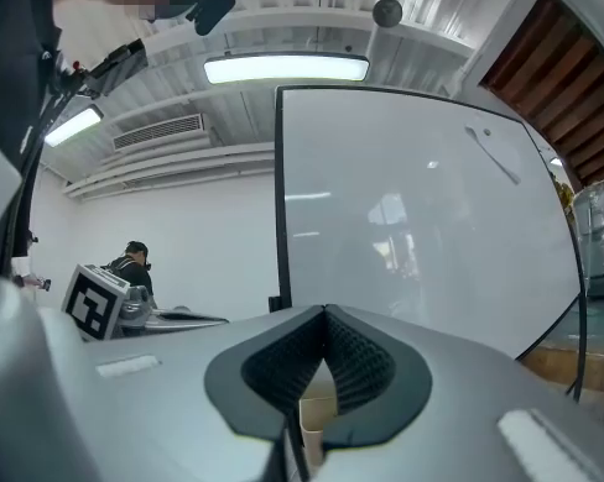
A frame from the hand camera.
Range to pixel <255, 289>? A rough figure will do. -> I'd say 2.05 meters.
how far away is the board at <423, 221> from the camera in this shot
A rough figure will do. -> Depth: 0.37 meters.
Is pixel <327, 45> nearer to the camera than pixel <220, 242>, or the other way round? -> Pixel <327, 45> is the nearer one.
Is the thin bar at <490, 156> more in the foreground than pixel <165, 129>? Write 1 for yes and 0 for no. -> 1
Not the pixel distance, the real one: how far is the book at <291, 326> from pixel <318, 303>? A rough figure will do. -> I can't see the book here.
